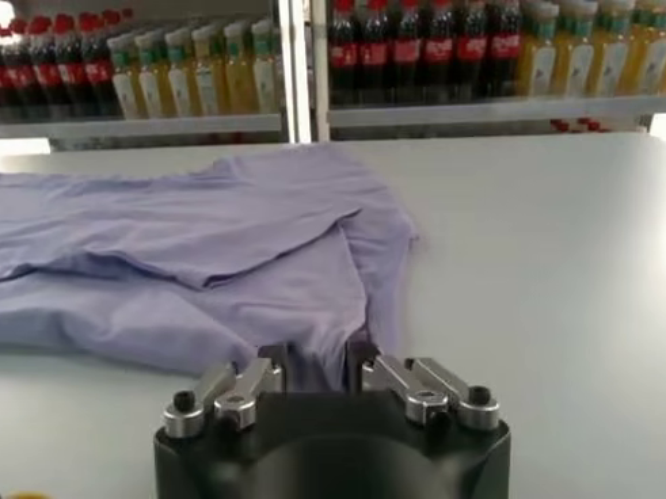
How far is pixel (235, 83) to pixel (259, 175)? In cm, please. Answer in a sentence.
The segment joining pixel (235, 83) and pixel (259, 175) has a length of 68.2 centimeters.
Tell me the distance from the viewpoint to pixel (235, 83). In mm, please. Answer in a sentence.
In camera coordinates, pixel (235, 83) has a depth of 1063 millimeters.
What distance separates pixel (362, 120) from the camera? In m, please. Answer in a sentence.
Pixel (362, 120) has a depth from the camera of 1.053 meters.
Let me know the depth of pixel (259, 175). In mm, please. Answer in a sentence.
From the viewpoint of this photo, pixel (259, 175) is 482 millimeters away.
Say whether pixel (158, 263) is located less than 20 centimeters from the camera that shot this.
No
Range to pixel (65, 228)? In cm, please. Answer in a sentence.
From the viewpoint of this photo, pixel (65, 228) is 37.8 centimeters away.
